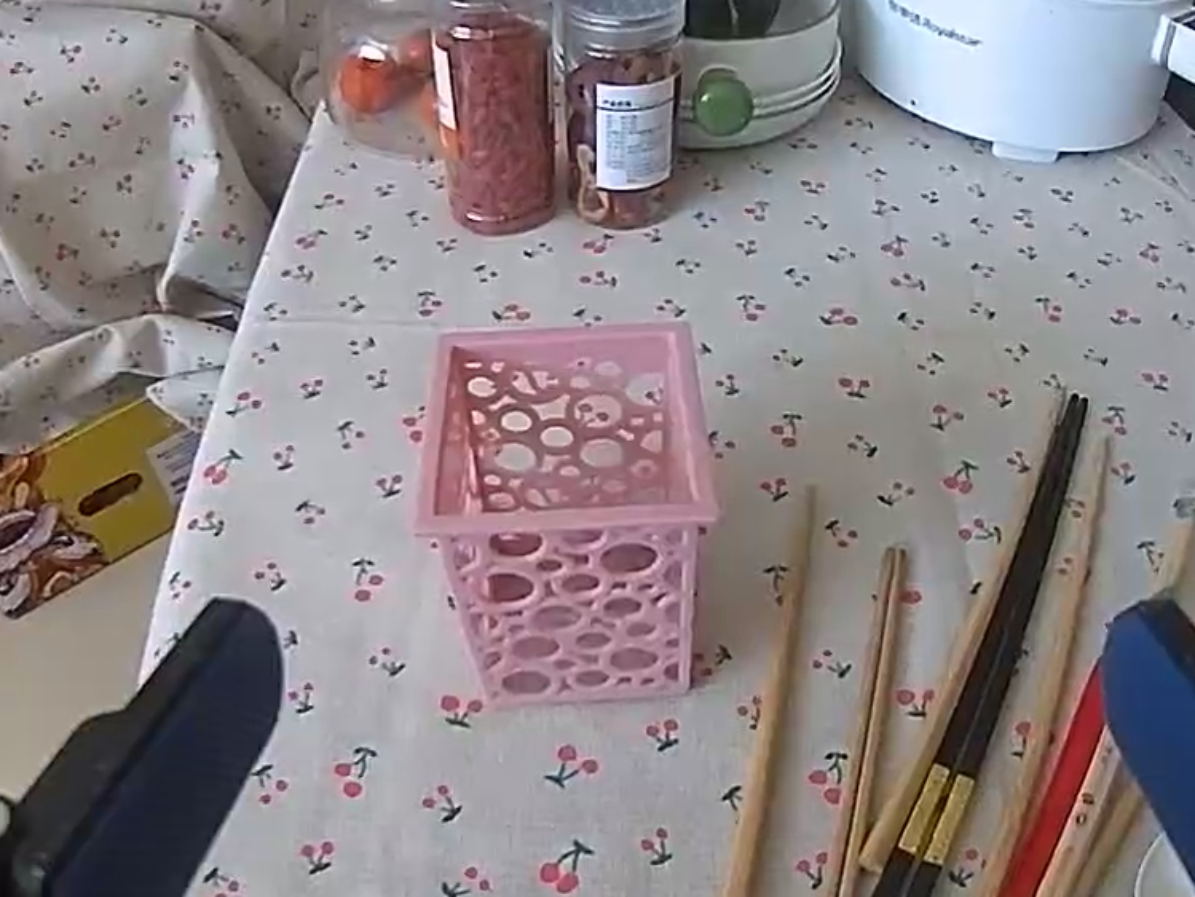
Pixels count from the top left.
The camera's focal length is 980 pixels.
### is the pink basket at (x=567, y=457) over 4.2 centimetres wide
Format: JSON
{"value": true}

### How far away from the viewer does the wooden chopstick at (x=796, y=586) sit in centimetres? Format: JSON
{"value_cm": 33.9}

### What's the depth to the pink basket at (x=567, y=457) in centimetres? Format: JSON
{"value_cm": 32.2}

